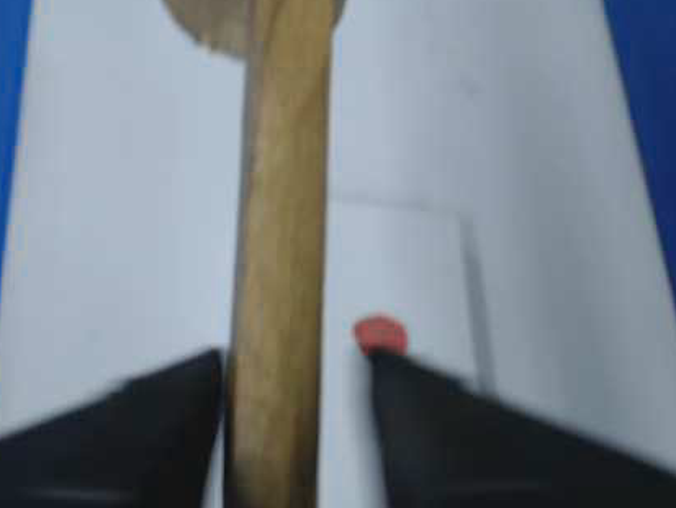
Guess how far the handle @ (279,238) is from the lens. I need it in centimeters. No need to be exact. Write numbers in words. thirteen centimetres
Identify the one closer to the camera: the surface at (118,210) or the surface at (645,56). the surface at (118,210)
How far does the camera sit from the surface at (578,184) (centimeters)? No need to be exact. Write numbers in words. thirty-nine centimetres
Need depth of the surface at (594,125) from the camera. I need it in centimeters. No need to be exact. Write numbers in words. forty-one centimetres
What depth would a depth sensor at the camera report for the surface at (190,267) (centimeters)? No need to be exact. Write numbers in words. thirty-three centimetres
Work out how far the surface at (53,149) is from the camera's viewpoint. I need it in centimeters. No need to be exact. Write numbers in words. thirty-five centimetres
